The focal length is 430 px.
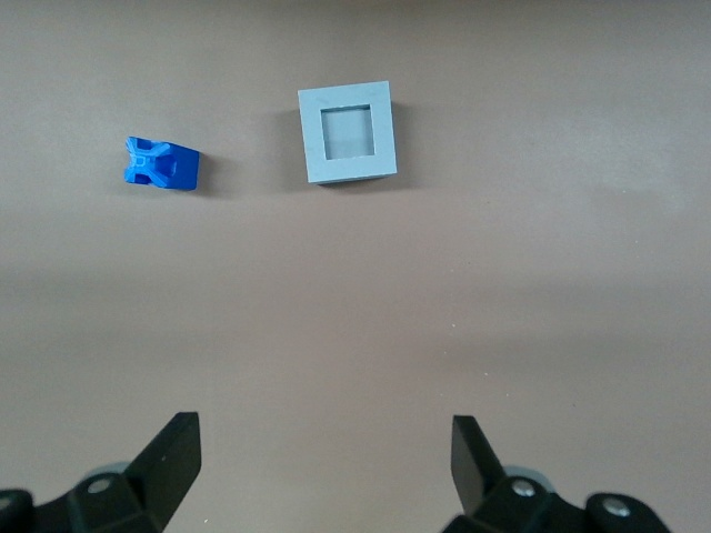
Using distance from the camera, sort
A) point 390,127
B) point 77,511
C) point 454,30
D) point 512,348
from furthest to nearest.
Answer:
1. point 512,348
2. point 454,30
3. point 390,127
4. point 77,511

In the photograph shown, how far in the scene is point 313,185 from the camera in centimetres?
51.2

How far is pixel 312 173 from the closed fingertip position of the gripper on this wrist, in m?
0.320

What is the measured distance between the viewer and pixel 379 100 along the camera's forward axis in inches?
16.71

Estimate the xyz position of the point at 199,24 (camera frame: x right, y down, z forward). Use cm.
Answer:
(-18.2, -27.5, 48.0)

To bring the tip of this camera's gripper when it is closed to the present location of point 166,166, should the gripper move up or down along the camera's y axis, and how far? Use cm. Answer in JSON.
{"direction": "up", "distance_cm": 15.7}

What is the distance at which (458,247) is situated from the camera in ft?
1.725

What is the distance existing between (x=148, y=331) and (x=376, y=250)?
0.303 metres

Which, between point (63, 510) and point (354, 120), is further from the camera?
point (354, 120)

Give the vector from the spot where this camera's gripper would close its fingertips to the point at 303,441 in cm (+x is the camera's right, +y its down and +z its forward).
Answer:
(-6.4, 17.5, 40.4)

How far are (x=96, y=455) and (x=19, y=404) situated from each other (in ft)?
0.380

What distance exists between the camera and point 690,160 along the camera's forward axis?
51.4 cm

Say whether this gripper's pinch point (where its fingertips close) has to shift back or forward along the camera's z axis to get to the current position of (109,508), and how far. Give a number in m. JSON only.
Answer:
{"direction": "back", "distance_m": 0.066}

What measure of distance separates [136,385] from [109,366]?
4.1 cm

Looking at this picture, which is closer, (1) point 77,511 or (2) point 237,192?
(1) point 77,511

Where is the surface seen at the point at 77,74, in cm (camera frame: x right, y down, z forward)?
(-32.5, -22.1, 48.6)

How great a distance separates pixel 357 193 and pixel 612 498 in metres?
0.448

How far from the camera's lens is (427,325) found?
53.9 cm

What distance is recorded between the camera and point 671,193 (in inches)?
20.44

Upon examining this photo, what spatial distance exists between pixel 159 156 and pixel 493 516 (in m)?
0.438

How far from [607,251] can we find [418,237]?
23.7 centimetres

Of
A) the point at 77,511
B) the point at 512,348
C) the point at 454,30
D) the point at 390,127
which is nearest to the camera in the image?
the point at 77,511

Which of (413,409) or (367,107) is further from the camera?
(413,409)

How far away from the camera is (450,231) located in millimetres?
523

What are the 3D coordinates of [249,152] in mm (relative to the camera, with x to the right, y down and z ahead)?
(-131, -135, 504)

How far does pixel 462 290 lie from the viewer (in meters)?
0.534

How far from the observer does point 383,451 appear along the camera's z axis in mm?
563
